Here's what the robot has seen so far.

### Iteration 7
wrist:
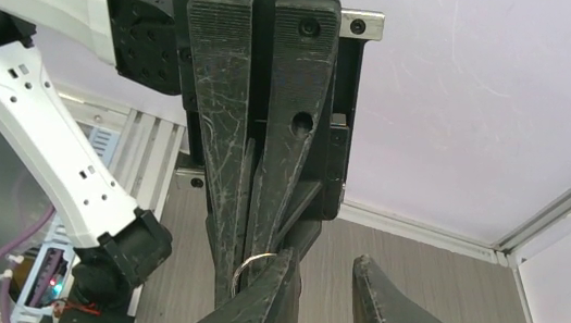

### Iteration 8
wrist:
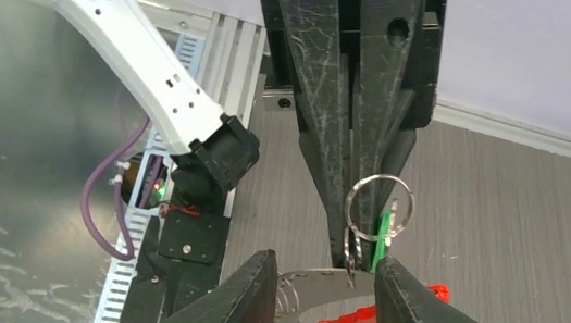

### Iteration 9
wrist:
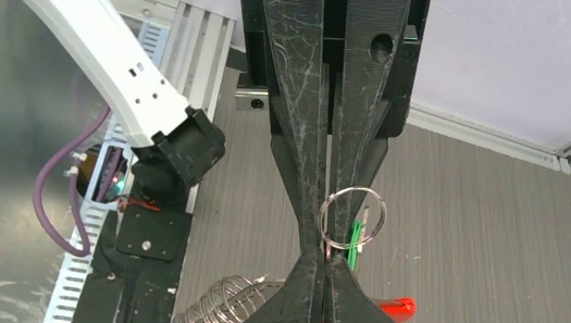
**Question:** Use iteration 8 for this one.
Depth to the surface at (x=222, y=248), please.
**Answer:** About 607 millimetres.

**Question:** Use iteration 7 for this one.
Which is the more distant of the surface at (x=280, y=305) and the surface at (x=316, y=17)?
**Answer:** Farther: the surface at (x=316, y=17)

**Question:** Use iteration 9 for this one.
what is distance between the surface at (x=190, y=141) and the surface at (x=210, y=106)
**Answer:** About 199 millimetres.

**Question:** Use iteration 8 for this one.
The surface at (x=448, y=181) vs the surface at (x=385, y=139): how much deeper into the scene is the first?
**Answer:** The surface at (x=448, y=181) is farther by 578 millimetres.

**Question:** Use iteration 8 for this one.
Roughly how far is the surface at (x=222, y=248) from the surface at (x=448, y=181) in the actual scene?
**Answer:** About 377 millimetres, straight-line.

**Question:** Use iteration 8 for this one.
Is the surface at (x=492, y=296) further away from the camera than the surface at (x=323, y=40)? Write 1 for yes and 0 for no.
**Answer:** 1

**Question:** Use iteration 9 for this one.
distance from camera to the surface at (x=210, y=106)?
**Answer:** 701 millimetres from the camera.

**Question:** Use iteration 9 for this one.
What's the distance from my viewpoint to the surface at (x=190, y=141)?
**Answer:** The camera is 511 millimetres from the surface at (x=190, y=141).

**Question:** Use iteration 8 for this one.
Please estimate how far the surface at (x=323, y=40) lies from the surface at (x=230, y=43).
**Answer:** It's about 632 millimetres.

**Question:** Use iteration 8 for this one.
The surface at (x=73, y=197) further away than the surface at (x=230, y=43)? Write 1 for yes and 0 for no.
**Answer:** 0

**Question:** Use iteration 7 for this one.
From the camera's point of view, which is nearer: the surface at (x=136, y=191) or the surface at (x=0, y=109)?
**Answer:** The surface at (x=0, y=109) is closer.

